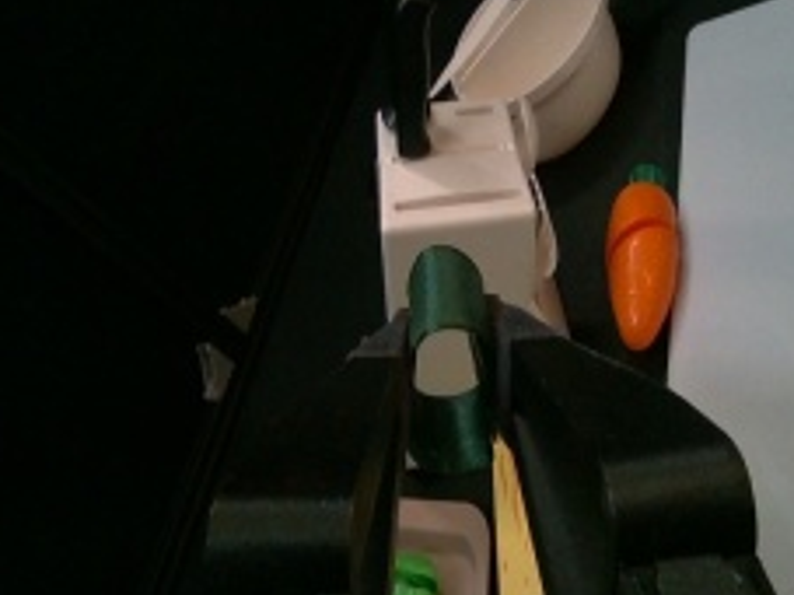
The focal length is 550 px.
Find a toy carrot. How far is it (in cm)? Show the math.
Position in the image: (645, 236)
Opposite edges: (606, 257), (676, 257)
Apparent size = 676 - 606 = 70 px
Physical size: about 3.5 cm
Depth = focal length * physical size / apparent size = 550 * 3.5 / 70 = 27.5 cm
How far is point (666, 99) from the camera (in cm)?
36.3
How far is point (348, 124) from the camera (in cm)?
62.0
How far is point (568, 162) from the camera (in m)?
0.390
